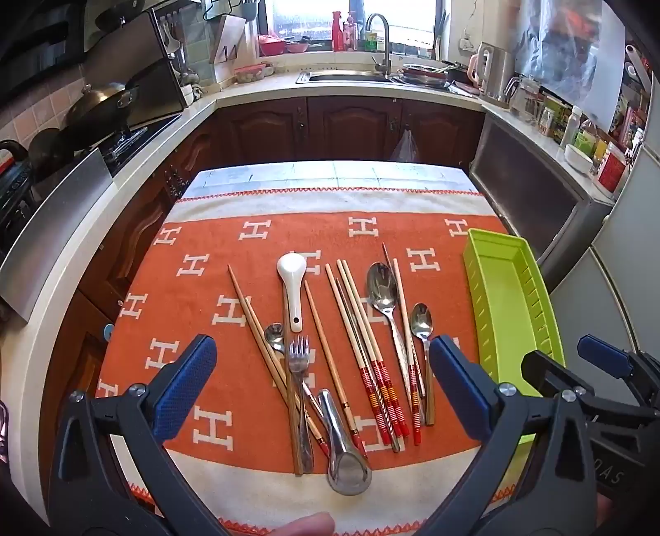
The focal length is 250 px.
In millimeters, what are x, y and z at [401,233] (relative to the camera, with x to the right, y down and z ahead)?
(125, -41, 395)

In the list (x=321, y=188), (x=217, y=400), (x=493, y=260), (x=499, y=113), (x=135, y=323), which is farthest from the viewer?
(x=499, y=113)

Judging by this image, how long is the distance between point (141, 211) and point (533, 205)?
44.20 inches

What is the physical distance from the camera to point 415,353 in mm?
262

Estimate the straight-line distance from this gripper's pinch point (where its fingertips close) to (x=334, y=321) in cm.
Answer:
17.3

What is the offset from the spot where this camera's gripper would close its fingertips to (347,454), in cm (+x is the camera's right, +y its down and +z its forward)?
(2.2, 14.3, 4.9)

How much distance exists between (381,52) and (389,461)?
64.81 inches

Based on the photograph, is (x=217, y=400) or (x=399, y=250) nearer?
(x=217, y=400)

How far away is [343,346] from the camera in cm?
27.8

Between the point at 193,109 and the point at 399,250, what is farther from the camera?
the point at 193,109

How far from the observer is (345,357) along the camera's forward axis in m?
0.27

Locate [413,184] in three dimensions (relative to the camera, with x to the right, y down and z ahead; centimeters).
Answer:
(19.0, -15.9, 49.8)

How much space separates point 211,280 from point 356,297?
20.5 cm

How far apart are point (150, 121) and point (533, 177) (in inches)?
54.91

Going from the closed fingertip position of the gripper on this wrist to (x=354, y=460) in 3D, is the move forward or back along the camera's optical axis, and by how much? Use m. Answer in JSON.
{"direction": "forward", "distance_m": 0.046}

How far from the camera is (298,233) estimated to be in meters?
0.40

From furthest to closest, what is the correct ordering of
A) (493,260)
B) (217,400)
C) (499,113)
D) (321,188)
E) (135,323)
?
(499,113) > (321,188) > (493,260) > (135,323) > (217,400)

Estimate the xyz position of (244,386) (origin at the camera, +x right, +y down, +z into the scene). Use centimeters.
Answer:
(-8.7, 14.0, 24.6)

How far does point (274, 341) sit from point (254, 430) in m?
0.10

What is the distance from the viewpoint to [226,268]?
14.03 inches

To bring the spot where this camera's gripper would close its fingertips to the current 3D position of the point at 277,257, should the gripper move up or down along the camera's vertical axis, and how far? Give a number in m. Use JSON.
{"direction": "up", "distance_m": 0.037}

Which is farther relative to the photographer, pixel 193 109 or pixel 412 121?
pixel 412 121

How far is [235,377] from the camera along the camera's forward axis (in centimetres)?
25.2

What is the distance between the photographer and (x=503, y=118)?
2.150ft

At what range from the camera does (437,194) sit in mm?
469

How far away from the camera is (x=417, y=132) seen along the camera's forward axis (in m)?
0.91

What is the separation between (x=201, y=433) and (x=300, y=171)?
1.676ft
